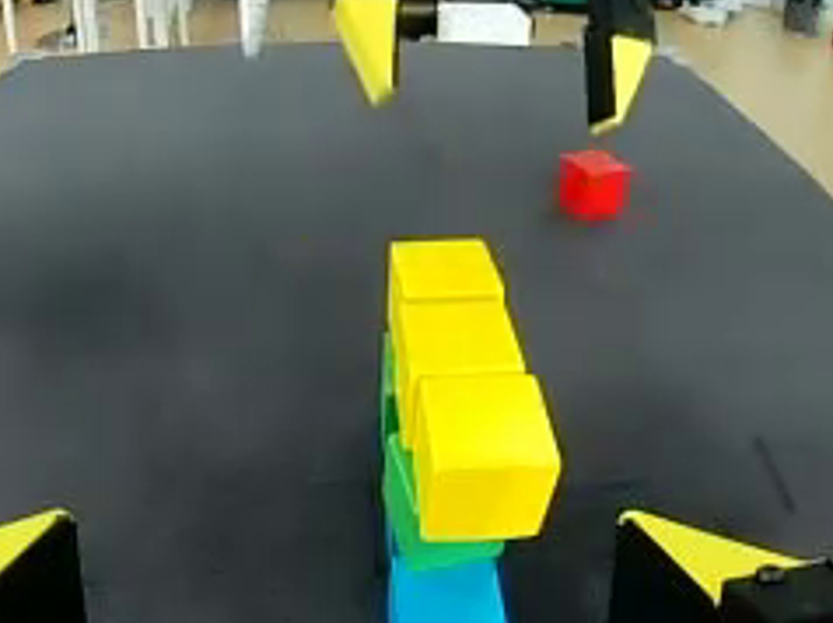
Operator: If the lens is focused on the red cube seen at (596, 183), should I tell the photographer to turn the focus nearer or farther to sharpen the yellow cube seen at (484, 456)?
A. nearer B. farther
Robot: A.
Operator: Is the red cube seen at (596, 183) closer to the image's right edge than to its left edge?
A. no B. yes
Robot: B.
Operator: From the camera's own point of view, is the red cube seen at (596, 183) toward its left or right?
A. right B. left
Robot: A.
